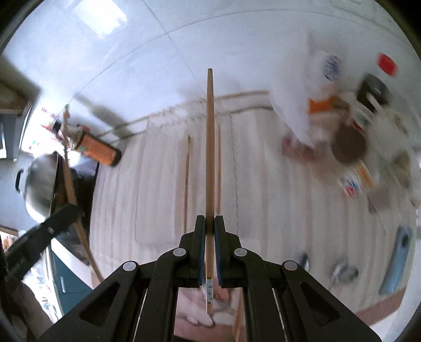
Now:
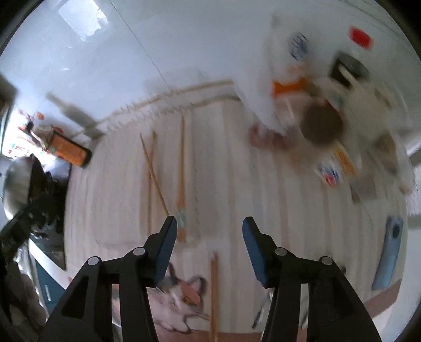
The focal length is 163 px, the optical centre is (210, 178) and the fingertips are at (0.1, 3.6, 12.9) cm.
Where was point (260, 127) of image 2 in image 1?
[293, 140]
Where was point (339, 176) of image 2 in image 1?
[358, 189]
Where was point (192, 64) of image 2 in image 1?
[228, 74]
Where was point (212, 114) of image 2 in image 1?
[246, 122]
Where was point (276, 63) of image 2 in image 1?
[312, 83]
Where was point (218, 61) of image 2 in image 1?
[255, 73]
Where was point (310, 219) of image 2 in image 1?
[331, 225]
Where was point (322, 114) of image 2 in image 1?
[349, 136]
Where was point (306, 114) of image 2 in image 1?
[335, 134]
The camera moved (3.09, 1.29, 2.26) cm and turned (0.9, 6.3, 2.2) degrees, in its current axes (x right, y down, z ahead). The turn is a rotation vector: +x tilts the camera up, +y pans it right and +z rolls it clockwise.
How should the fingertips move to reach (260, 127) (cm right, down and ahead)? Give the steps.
Same point in image 1: (293, 140)
Lens distortion: too large to triangulate
Depth ≈ 24.7 cm
Right of the camera ≈ 8.1 cm
Down from the camera ≈ -8.2 cm
From the fingertips = (right, down, depth) - fingertips = (8.1, -8.2, 24.7) - (0.1, 3.6, 12.9) = (8.0, -11.8, 11.8) cm
Between the fingers? no
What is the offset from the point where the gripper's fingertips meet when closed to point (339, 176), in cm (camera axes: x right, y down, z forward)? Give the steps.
Same point in image 1: (358, 189)
Lens distortion: too large to triangulate
Depth ≈ 19.0 cm
Right of the camera ≈ 19.5 cm
Down from the camera ≈ -0.2 cm
From the fingertips = (right, down, depth) - fingertips = (19.5, -0.2, 19.0) - (0.1, 3.6, 12.9) = (19.4, -3.8, 6.1) cm
Between the fingers? no
